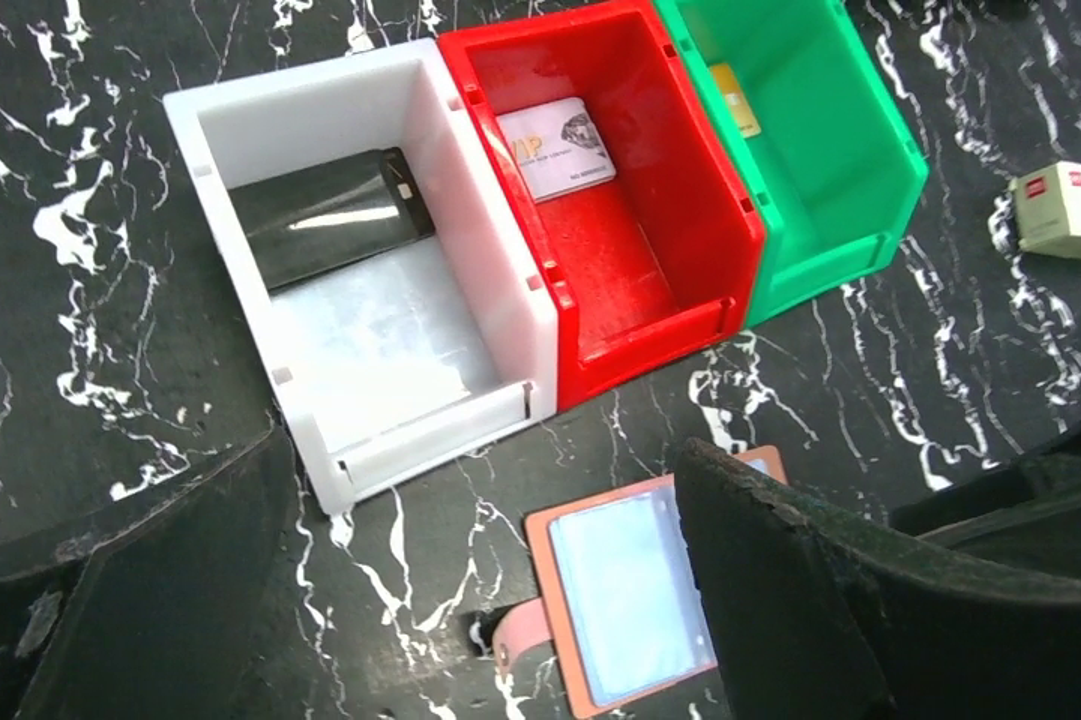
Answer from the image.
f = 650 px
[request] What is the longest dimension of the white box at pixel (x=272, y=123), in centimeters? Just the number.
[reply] 18.3
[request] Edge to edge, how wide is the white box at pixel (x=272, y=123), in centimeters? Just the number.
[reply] 11.8
